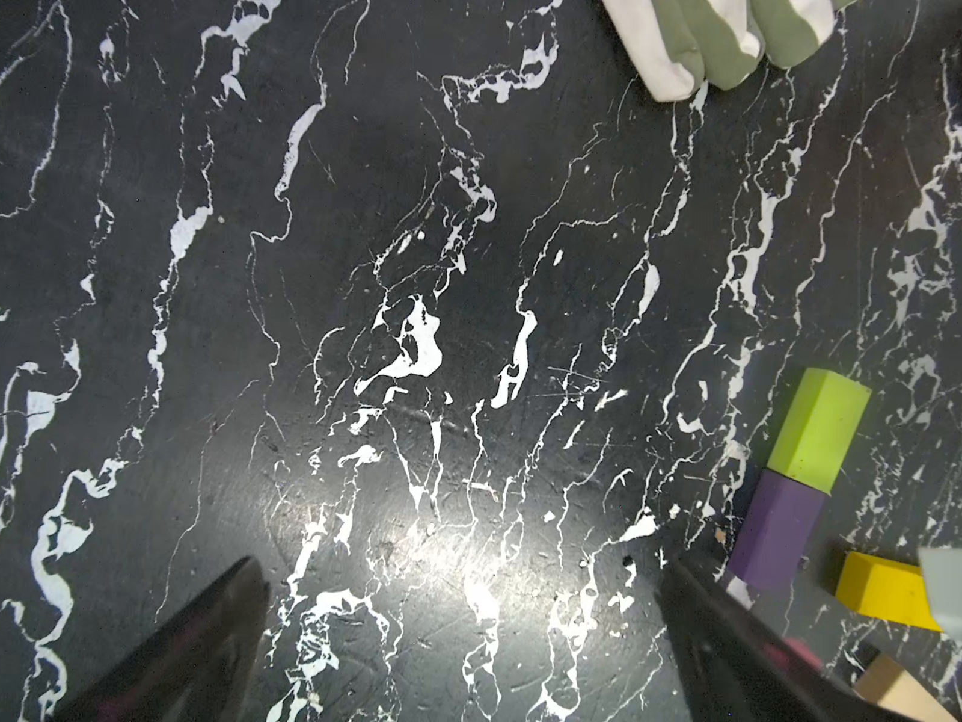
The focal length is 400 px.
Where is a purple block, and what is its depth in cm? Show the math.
Location: (789, 502)
Opposite edges: (752, 585), (796, 481)
Span in the image = √((796 − 752)² + (585 − 481)²) = 113 px
Actual span ≈ 6.0 cm
Depth = focal length × actual span ÷ span in the image = 400 × 6.0 ÷ 113 = 21.2 cm
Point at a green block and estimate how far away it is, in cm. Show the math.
Location: (828, 402)
Opposite edges: (797, 481), (841, 375)
Span in the image = √((841 − 797)² + (481 − 375)²) = 115 px
Actual span ≈ 6.0 cm
Depth = focal length × actual span ÷ span in the image = 400 × 6.0 ÷ 115 = 20.9 cm
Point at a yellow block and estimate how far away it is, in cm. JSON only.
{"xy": [881, 590], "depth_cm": 23.6}
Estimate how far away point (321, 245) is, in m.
0.207
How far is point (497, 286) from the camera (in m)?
0.217
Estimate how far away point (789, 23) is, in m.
0.211
